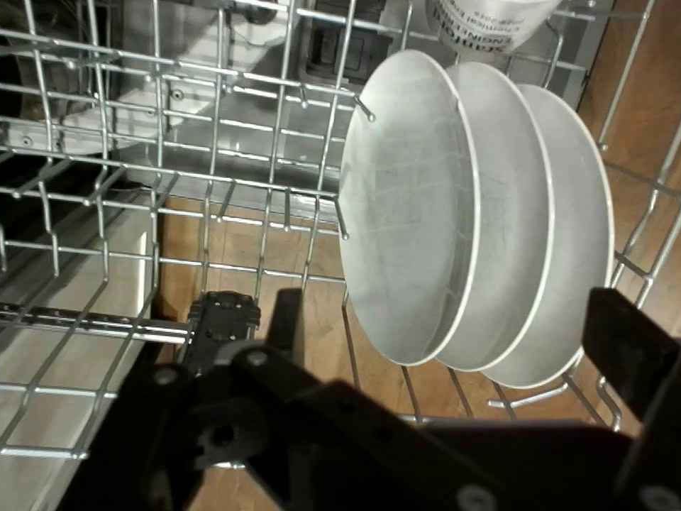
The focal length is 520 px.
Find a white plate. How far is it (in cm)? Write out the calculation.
Position in the image: (543, 355)
Opposite edges: (538, 385), (574, 111)
Span in pixels = sqrt((574 - 538)**2 + (385 - 111)**2) = 276 px
Real span ~ 15.8 cm
Distance from the camera = focal length * real span / span in pixels = 520 * 15.8 / 276 = 29.8 cm
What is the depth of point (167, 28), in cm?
40.3
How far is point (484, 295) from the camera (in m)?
0.32
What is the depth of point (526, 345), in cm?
31.9
